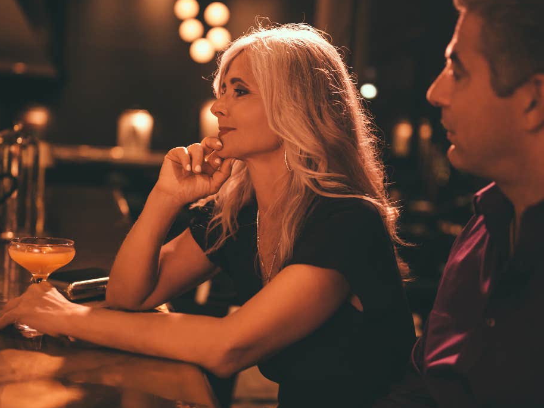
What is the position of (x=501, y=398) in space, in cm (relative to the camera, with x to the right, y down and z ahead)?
(37, 32, 107)

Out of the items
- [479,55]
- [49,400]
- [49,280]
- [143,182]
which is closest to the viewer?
[49,400]

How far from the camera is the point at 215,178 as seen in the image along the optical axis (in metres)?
1.75

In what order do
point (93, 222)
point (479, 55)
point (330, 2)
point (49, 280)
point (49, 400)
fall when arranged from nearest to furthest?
point (49, 400)
point (479, 55)
point (49, 280)
point (93, 222)
point (330, 2)

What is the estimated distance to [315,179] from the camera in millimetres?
1591

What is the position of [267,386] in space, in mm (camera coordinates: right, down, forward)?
(-27, 1030, 3660)

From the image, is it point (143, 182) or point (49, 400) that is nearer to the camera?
point (49, 400)

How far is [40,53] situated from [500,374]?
6.41m

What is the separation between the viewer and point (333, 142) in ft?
5.40

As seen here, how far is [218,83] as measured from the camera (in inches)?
72.5

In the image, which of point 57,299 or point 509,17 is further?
point 57,299

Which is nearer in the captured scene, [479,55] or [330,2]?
[479,55]

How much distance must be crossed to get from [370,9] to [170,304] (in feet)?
11.9

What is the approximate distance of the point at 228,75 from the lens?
5.63ft

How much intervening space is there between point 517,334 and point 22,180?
76.7 inches

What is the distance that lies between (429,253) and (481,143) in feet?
10.5

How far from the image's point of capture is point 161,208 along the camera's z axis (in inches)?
65.4

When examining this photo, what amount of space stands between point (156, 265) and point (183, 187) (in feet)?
0.72

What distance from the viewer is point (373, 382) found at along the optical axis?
1438mm

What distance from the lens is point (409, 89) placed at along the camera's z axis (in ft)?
28.6

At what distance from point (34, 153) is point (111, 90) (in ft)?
21.8

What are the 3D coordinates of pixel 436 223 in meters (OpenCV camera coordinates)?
(1.46, 0.17, 5.82)

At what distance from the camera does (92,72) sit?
8870mm
